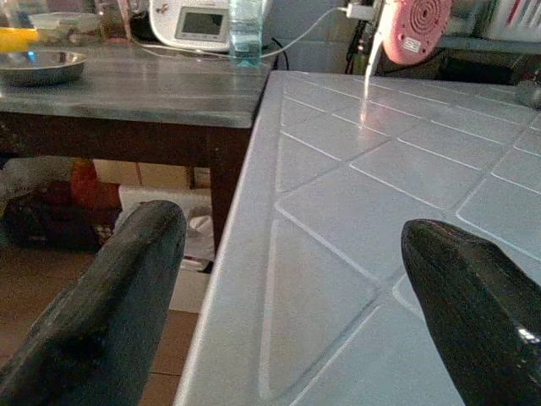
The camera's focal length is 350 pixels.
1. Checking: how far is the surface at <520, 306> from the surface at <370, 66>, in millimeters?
about 754 millimeters
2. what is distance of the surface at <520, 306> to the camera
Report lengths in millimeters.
about 62 millimeters
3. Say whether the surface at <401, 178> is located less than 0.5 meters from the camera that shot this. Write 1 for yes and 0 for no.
1
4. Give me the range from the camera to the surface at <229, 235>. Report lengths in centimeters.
about 23 centimeters
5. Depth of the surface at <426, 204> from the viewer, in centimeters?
about 28 centimeters
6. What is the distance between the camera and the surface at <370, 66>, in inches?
about 29 inches
